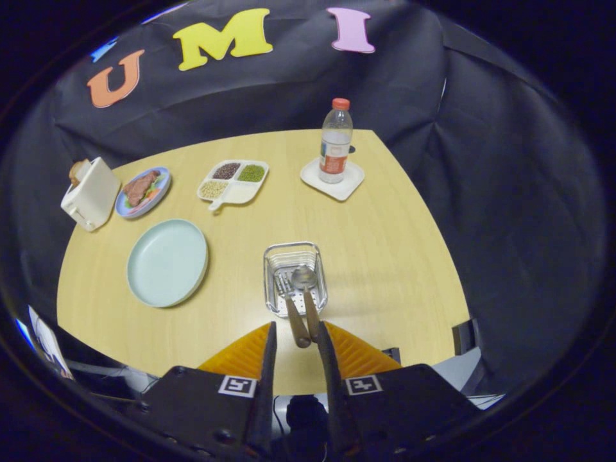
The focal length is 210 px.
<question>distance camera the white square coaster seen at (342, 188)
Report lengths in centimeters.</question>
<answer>about 45.7 cm</answer>
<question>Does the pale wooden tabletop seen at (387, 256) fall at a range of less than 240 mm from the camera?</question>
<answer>no</answer>
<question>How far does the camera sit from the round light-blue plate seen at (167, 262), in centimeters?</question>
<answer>about 34.9 cm</answer>
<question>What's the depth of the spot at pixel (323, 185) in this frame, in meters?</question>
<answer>about 0.467 m</answer>
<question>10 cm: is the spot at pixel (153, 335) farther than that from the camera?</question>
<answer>yes</answer>
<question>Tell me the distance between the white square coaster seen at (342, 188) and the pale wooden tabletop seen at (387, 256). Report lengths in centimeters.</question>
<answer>about 20.2 cm</answer>
